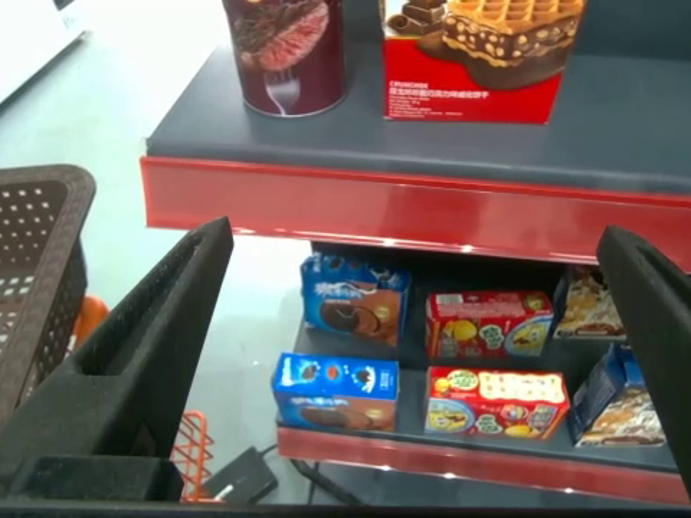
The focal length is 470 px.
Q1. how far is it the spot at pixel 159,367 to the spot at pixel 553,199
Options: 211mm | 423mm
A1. 211mm

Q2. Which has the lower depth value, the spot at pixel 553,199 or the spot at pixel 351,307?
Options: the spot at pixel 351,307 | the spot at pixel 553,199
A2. the spot at pixel 553,199

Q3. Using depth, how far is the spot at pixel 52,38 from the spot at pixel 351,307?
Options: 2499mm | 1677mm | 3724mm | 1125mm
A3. 2499mm

